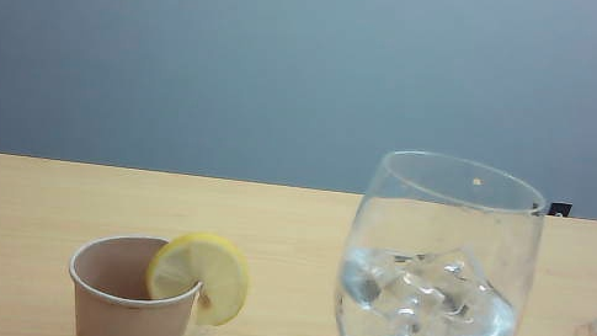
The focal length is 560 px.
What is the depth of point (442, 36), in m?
1.776
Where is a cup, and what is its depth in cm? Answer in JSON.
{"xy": [131, 331], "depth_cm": 29.7}
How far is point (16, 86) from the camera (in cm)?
160.8
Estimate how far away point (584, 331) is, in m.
0.441
